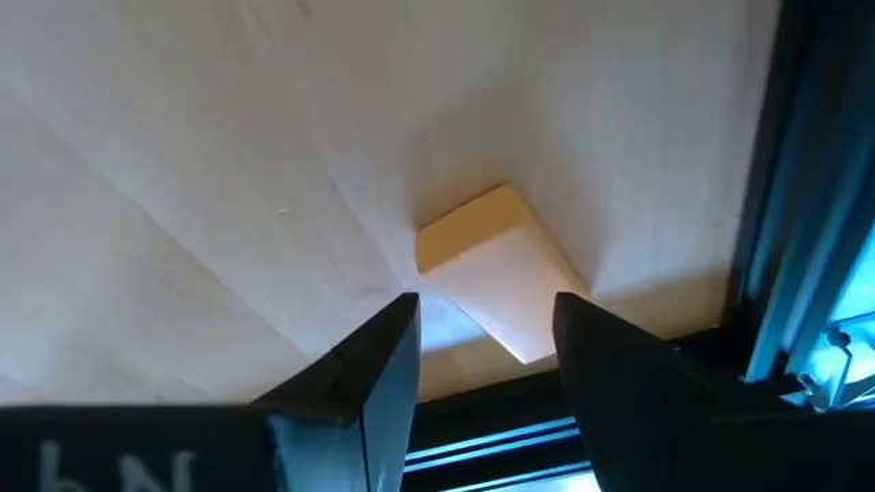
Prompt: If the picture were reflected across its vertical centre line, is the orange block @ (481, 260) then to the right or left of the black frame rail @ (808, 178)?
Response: right

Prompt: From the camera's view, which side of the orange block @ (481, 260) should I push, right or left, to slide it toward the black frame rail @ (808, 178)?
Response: left

